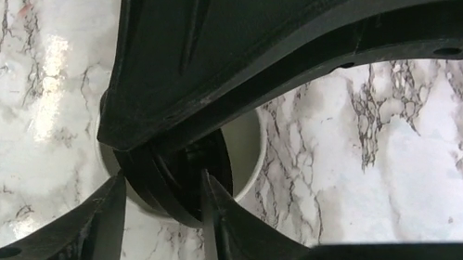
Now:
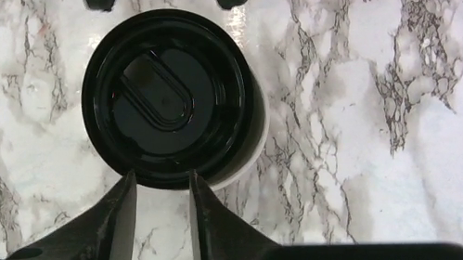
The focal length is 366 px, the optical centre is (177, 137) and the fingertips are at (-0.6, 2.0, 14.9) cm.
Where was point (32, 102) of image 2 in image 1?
[5, 84]
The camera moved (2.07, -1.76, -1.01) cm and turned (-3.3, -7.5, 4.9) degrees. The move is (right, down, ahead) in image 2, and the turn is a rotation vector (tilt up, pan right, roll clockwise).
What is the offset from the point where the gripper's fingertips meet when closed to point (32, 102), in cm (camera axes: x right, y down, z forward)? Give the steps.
In image 1: (5, 84)
Lens distortion: small
Corrected for the turn = (5, 84) rotated by (3.3, 7.5, -4.9) degrees = (55, 78)
Parallax in y = 78 - 102 = -24 px
Pixels from centre = 78 - 137 = -59 px
Depth = (focal length * move down - pixels from centre * move ahead) / parallax = (366 * (-1.76) - (-59) * (-1.01)) / (-24) = (-644.16 - 59.59) / (-24) = -703.75 / (-24) = 29.3 cm
Right of the camera = (x - centre x) * depth / focal length = (32 - 177) * 29.3 / 366 = -11.6 cm
Down from the camera = (y - centre y) * depth / focal length = (102 - 137) * 29.3 / 366 = -2.8 cm
Offset = (right, down, depth) - fingertips = (-11.6, -2.8, 29.3) - (-0.6, 2.0, 14.9) = (-11.0, -4.8, 14.4) cm
Between the fingers? no
